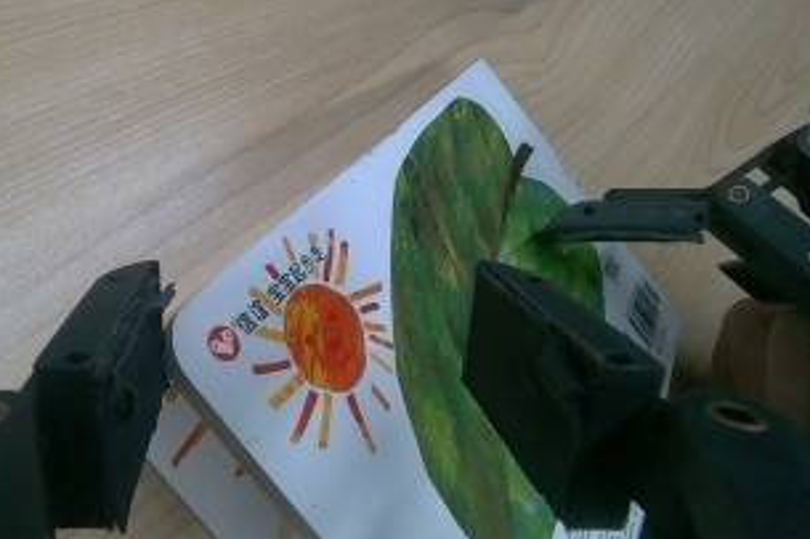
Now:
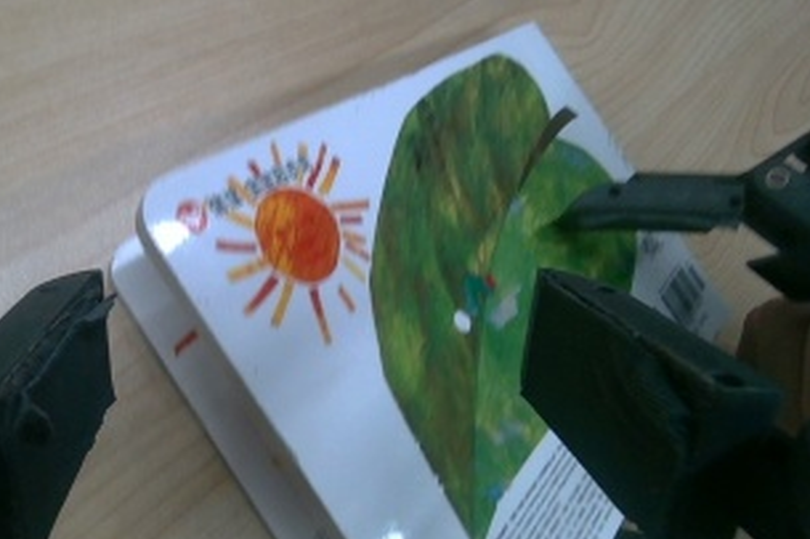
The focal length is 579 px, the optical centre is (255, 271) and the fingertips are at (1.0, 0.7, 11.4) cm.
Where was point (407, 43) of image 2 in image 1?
[366, 80]
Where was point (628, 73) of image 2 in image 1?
[586, 96]
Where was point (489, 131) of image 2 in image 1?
[467, 181]
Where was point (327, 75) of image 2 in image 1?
[288, 118]
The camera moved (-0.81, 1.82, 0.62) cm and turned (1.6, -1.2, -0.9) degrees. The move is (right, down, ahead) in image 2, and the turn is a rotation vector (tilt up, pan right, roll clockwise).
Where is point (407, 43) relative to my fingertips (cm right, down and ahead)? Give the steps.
In image 1: (366, 80)
Lens distortion: small
Without the rotation = (366, 80) rotated by (-1.6, 1.2, 0.9) degrees = (380, 99)
Disparity in y = 99 - 43 = 56 px
Pixels from centre = 99 - 271 = -172 px
Depth = (focal length * move down - pixels from centre * move ahead) / disparity = (579 * 1.82 - (-172) * 0.62) / 56 = (1053.78 - (-106.64)) / 56 = 1160.42 / 56 = 20.7 cm
Right of the camera = (x - centre x) * depth / focal length = (407 - 255) * 20.7 / 579 = 5.4 cm
Down from the camera = (y - centre y) * depth / focal length = (43 - 271) * 20.7 / 579 = -8.2 cm
Offset = (right, down, depth) - fingertips = (5.4, -8.2, 20.7) - (1.0, 0.7, 11.4) = (4.4, -8.9, 9.3) cm
If I closed now, would that point be between the fingertips? no
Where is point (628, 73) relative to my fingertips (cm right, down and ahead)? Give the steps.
In image 1: (586, 96)
Lens distortion: small
Without the rotation = (586, 96) rotated by (-1.6, 1.2, 0.9) degrees = (602, 117)
Disparity in y = 117 - 73 = 44 px
Pixels from centre = 117 - 271 = -154 px
Depth = (focal length * move down - pixels from centre * move ahead) / disparity = (579 * 1.82 - (-154) * 0.62) / 44 = (1053.78 - (-95.48)) / 44 = 1149.26 / 44 = 26.1 cm
Right of the camera ~ 17.0 cm
Down from the camera ~ -9.1 cm
Offset = (right, down, depth) - fingertips = (17.0, -9.1, 26.1) - (1.0, 0.7, 11.4) = (16.0, -9.8, 14.7) cm
If I closed now, would that point be between the fingertips? no
